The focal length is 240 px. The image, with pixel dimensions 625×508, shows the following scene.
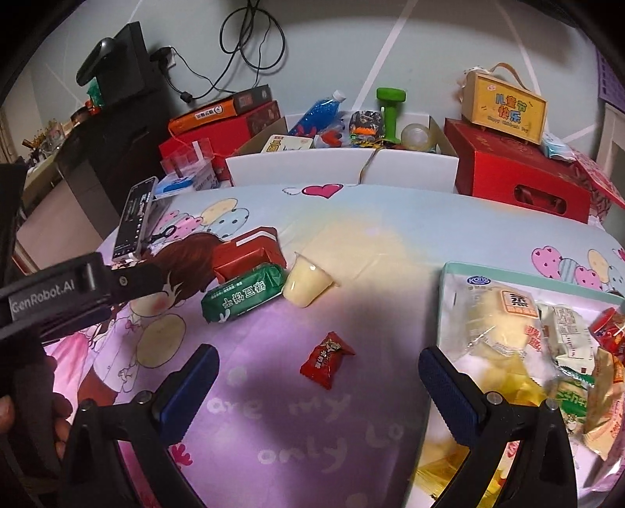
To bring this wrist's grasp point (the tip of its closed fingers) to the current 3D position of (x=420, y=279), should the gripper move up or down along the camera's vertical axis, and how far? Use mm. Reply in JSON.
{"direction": "up", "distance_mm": 33}

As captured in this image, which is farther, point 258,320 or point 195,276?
point 195,276

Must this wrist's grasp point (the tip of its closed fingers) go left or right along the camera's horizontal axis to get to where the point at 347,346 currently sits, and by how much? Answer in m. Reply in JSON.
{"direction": "right", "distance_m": 0.022}

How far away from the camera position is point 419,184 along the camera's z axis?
13.10 inches

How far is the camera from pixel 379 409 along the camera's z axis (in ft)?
0.471

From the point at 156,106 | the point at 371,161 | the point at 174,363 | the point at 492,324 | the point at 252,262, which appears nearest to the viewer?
the point at 492,324

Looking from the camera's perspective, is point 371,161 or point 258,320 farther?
point 371,161

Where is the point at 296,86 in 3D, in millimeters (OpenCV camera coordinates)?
(-55, -516, 503)

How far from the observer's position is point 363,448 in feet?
0.418

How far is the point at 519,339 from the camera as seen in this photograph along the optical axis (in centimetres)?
11.4

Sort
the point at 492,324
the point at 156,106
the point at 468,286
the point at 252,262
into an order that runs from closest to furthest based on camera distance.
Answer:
the point at 492,324 < the point at 468,286 < the point at 252,262 < the point at 156,106

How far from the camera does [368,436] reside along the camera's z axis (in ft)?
0.434

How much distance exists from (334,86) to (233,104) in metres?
0.270

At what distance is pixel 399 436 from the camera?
128 millimetres

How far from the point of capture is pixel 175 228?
1.075 ft

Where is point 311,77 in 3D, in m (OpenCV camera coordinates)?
(-0.012, -0.523, 0.475)

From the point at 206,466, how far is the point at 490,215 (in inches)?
16.16

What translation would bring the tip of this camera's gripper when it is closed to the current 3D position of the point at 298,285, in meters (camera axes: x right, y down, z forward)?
(-0.016, -0.029, 0.068)

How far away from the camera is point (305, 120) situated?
508 mm

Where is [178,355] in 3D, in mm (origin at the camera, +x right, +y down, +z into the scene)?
(-127, 73, 188)

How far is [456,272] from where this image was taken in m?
0.173

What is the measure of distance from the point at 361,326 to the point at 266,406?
0.097 metres

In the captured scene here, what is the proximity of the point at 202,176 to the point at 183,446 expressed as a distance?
0.536 meters

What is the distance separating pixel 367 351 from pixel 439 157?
11.77 inches

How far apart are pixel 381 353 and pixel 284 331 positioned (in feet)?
0.263

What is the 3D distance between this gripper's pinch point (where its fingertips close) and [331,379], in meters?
0.052

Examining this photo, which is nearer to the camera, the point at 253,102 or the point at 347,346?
the point at 347,346
